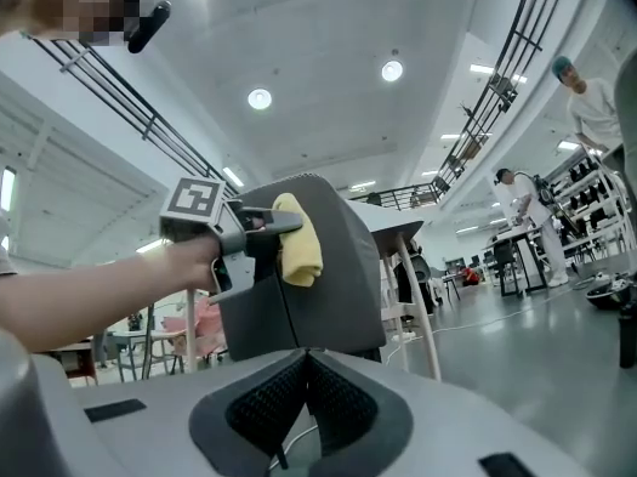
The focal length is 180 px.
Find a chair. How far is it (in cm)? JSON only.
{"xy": [328, 268], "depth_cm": 37.1}
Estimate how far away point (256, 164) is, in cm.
628.5
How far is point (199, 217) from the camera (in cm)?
19.4
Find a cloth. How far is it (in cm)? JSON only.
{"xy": [297, 250], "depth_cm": 27.9}
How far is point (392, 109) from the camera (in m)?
4.906
